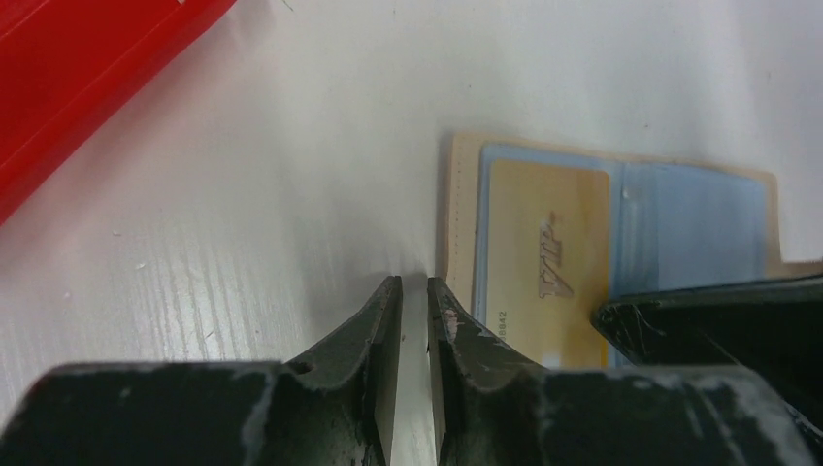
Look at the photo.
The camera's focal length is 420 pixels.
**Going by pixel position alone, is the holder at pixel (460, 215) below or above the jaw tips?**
In the photo, the holder at pixel (460, 215) is above the jaw tips.

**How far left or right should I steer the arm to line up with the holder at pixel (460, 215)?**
Probably 18 millimetres right.

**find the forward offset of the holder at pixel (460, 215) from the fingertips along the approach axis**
Roughly 25 millimetres ahead of the tips.

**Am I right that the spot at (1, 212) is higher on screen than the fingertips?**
Yes.

